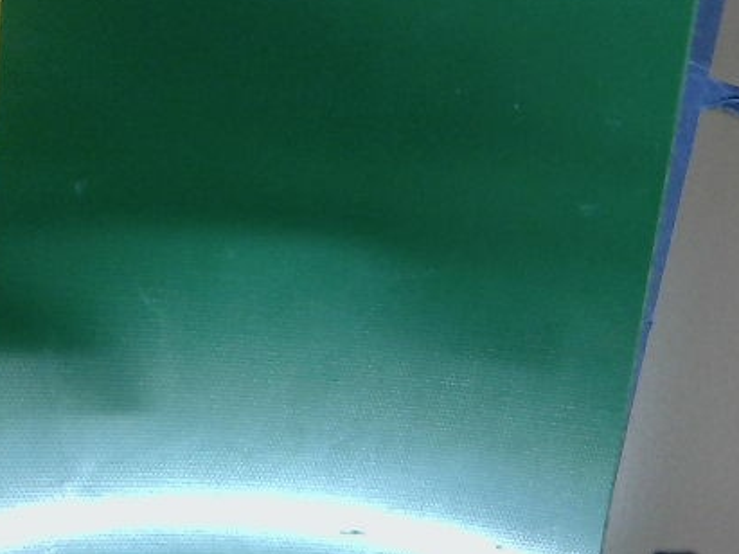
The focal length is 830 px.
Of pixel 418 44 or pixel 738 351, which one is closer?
pixel 418 44

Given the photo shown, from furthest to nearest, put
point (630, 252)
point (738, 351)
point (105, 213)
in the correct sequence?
point (738, 351)
point (630, 252)
point (105, 213)

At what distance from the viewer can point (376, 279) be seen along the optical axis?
0.188 m

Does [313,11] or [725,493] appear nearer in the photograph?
[313,11]

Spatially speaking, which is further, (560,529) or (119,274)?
(560,529)

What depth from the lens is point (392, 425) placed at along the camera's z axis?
194 millimetres

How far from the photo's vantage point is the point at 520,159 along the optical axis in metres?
0.189

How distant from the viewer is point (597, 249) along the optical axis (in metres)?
0.196

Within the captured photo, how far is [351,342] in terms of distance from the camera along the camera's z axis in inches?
7.46

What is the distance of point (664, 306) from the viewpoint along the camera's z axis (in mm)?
277

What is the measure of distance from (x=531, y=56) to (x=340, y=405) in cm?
8.9

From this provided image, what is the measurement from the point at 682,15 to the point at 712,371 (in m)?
0.138

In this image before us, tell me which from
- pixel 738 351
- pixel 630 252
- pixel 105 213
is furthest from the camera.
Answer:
pixel 738 351

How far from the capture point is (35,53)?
0.551ft

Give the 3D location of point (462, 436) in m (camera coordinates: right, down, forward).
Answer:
(0.022, 0.038, 0.198)

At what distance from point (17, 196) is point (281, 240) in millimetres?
56

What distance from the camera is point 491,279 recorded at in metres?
0.193

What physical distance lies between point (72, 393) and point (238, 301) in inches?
1.63

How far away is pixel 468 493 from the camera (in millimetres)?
200

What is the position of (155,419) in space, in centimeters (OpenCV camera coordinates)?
(-4.8, 3.2, 18.5)

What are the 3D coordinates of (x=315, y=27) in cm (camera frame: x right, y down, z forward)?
(-1.2, -5.3, 17.7)

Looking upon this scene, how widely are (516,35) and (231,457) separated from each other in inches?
4.51

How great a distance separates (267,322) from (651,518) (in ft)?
0.571
